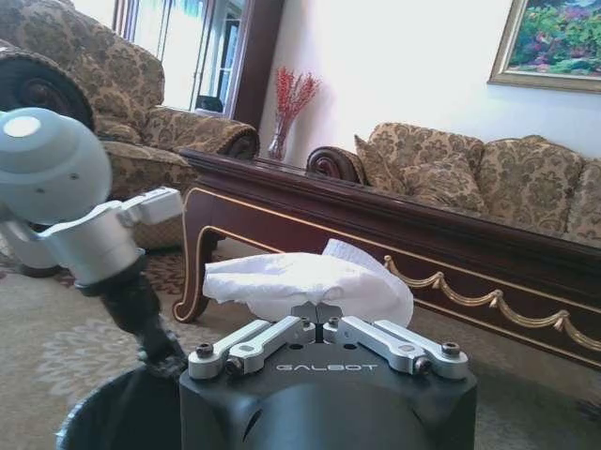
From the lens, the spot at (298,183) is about 0.9 m away.
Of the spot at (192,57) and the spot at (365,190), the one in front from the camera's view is the spot at (365,190).
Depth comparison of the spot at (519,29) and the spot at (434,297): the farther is the spot at (519,29).
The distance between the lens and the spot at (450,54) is 2.6 m.
